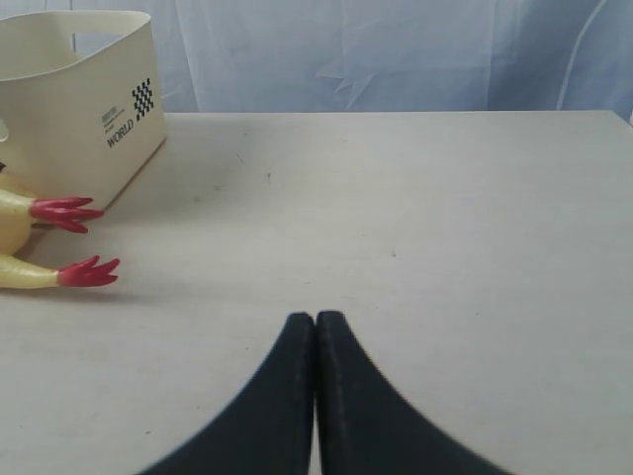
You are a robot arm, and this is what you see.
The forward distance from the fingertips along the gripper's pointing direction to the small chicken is 23.3 cm.
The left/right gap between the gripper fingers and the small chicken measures 20.7 cm left.
